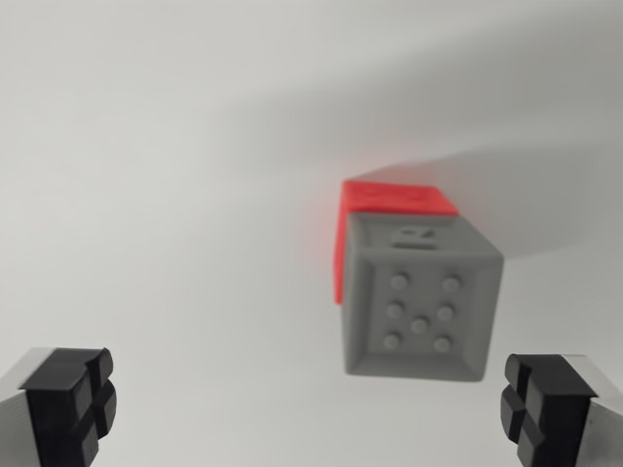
So how far away from us is the spot at (408, 221) in this picture?
Answer:
The spot at (408, 221) sits about 22.0 centimeters away.
distance camera the spot at (37, 92)
Answer:
26.7 centimeters from the camera.
How far do you reckon the spot at (408, 221) is from the spot at (409, 324)?
Answer:
Close to 5.1 centimeters.
